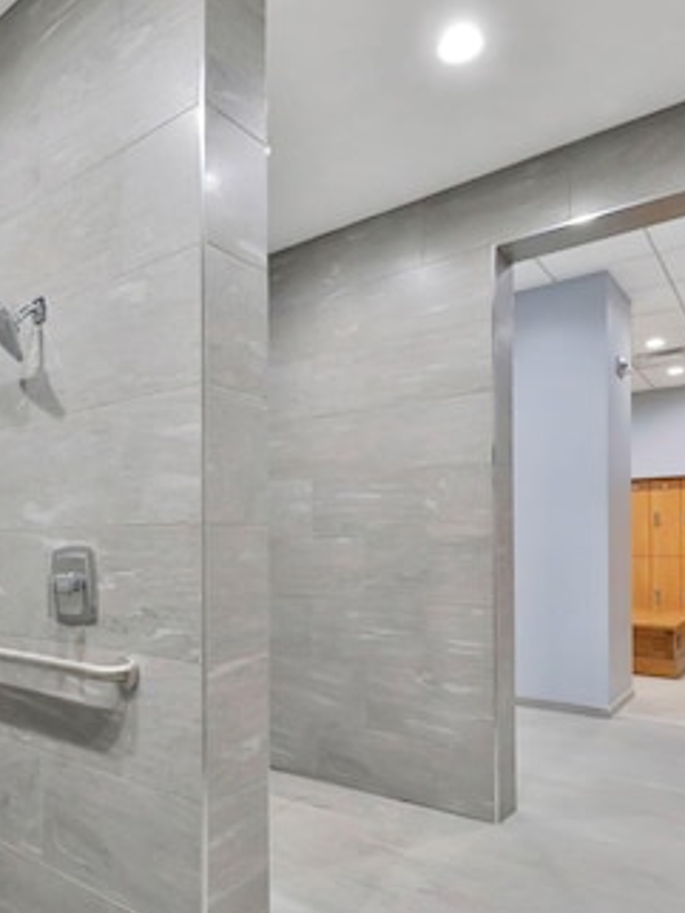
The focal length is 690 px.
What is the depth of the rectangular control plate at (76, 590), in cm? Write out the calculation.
Endpoints: (72, 544), (74, 627)
Actual span ≈ 21.9 cm
Span in pixels = √((74 − 72)² + (627 − 544)²) = 83 px
Distance = focal length × actual span ÷ span in pixels = 690 × 21.9 ÷ 83 = 182.1 cm
